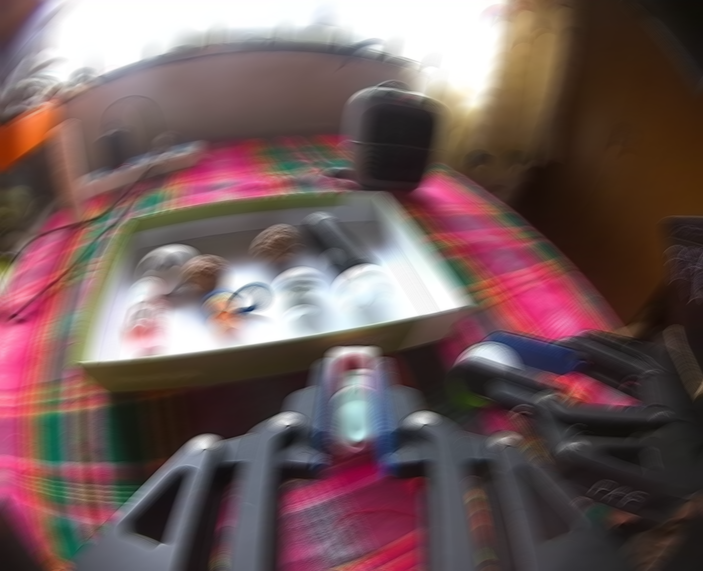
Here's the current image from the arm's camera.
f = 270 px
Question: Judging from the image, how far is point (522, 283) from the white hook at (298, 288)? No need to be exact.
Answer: about 9 inches

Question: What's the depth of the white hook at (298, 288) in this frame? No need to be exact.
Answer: about 7 inches

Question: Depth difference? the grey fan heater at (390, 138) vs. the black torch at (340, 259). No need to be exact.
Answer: about 3 inches

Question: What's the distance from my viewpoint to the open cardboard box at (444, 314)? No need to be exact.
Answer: about 6 inches

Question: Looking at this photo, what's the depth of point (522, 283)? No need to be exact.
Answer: about 10 inches

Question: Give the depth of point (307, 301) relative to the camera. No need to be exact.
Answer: about 7 inches

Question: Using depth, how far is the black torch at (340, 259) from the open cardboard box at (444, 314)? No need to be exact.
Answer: about 3 inches

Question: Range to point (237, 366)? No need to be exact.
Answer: about 5 inches

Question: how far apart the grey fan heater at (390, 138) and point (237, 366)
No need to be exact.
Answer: about 11 inches

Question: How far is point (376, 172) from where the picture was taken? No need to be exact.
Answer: about 12 inches

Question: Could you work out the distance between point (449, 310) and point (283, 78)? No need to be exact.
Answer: about 23 inches

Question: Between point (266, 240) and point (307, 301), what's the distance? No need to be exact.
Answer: about 2 inches

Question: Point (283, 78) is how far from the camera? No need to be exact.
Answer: about 16 inches

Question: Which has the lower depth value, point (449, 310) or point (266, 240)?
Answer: point (449, 310)

